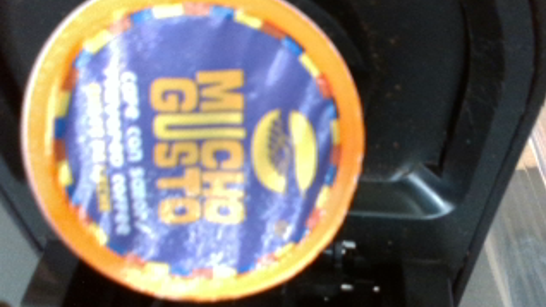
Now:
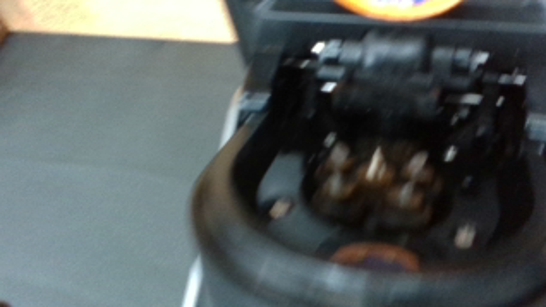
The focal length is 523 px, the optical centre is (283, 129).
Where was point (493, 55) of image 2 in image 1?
[362, 243]
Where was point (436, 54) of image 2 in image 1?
hidden
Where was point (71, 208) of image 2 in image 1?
out of view
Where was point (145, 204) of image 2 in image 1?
out of view
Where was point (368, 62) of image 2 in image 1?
hidden
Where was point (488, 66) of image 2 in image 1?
[357, 253]
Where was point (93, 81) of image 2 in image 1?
out of view
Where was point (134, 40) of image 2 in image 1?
out of view
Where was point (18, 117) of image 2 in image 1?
out of view
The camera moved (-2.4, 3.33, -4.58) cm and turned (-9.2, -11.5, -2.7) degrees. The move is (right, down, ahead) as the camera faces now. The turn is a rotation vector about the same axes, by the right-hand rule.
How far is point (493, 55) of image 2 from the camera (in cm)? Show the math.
Match in image 1: (362, 243)
Lens distortion: small
With the camera's turn undone = (362, 243) rotated by (9.2, 11.5, 2.7) degrees = (468, 167)
Disparity in y = 167 - 55 = 112 px
Pixels from centre = 167 - 129 = 38 px
Depth = (focal length * move down - pixels from centre * move ahead) / disparity = (523 * 3.33 - 38 * (-4.58)) / 112 = (1741.59 - (-174.04)) / 112 = 1915.63 / 112 = 17.1 cm
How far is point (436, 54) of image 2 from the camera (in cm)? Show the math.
Match in image 1: hidden, so can't triangulate
Depth ~ 17.6 cm
